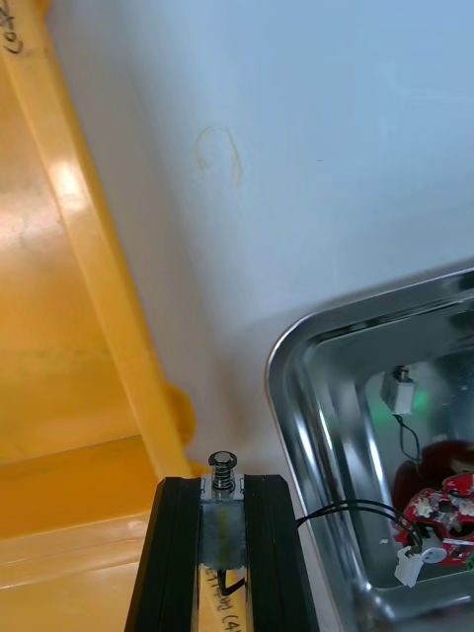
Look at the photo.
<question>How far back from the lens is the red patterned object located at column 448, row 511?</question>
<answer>24.6 centimeters.</answer>
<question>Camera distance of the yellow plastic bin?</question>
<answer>25.1 centimeters.</answer>
